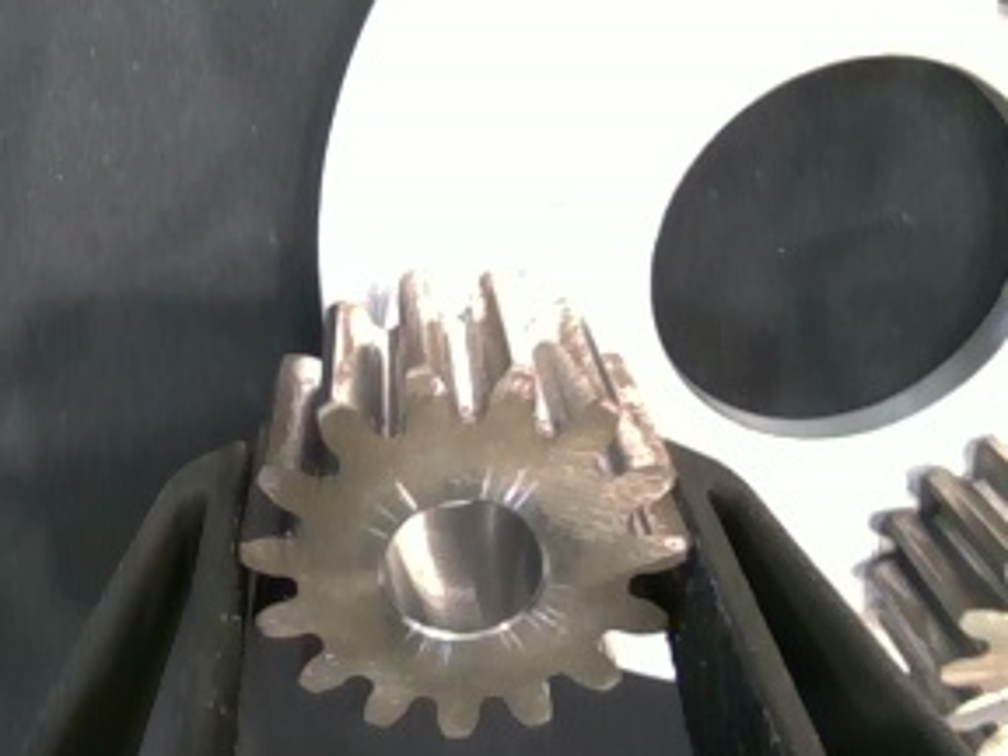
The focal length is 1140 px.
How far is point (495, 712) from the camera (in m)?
0.196
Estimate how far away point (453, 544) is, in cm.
11.2
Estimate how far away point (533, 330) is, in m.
0.116
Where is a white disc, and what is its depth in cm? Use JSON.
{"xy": [586, 26], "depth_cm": 13.7}
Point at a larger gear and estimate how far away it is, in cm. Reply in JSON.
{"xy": [470, 477], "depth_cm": 10.0}
